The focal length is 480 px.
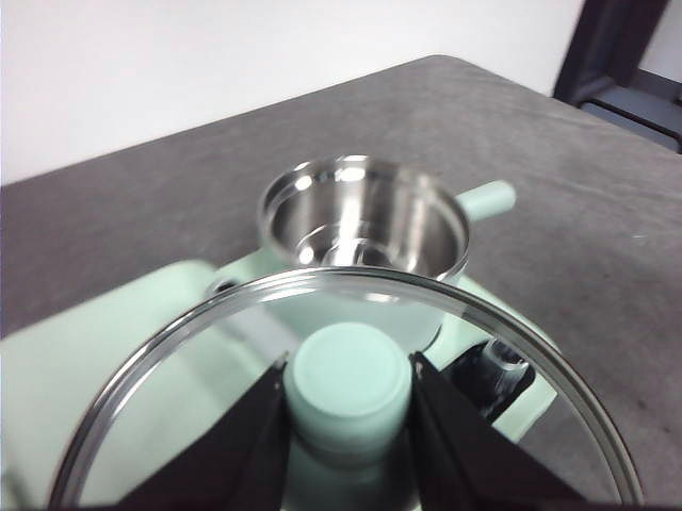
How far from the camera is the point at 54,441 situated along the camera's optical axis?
0.877ft

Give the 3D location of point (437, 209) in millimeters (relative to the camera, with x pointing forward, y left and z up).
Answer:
(396, -72, 38)

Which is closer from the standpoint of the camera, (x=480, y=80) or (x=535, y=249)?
(x=535, y=249)

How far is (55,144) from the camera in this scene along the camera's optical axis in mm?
581

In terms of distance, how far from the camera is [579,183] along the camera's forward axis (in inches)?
26.74

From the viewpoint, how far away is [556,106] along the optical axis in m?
0.854

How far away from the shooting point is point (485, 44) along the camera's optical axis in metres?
1.105

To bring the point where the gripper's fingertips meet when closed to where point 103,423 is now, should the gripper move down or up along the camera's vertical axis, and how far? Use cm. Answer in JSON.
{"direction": "down", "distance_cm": 2.3}

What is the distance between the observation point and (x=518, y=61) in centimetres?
125.7

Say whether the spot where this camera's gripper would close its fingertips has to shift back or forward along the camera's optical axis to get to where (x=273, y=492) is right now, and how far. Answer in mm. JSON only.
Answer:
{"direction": "back", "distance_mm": 36}

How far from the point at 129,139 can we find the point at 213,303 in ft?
1.819

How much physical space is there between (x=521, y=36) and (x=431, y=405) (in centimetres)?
131.4

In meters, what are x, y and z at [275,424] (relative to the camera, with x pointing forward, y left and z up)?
(0.095, 0.014, -0.033)

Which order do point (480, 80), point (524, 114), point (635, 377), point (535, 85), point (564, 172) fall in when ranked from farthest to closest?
point (535, 85)
point (480, 80)
point (524, 114)
point (564, 172)
point (635, 377)

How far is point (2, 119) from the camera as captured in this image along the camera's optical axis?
0.527 metres

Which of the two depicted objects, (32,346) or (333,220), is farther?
(333,220)

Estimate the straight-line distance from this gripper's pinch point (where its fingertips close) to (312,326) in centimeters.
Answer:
15.2

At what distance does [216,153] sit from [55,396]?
0.422 meters

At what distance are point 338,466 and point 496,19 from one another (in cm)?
117.8

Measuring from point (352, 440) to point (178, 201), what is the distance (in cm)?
51.5

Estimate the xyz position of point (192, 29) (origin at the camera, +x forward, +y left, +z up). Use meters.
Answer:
(0.618, 0.199, 0.289)

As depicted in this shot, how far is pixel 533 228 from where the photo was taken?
0.595m

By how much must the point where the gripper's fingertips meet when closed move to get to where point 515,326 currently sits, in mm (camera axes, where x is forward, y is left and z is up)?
(40, -59, 2)

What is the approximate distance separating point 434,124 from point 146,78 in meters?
0.420

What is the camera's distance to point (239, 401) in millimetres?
96

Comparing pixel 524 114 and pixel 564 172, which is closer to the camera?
pixel 564 172

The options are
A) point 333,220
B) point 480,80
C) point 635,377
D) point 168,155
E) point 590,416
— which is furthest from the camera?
point 480,80
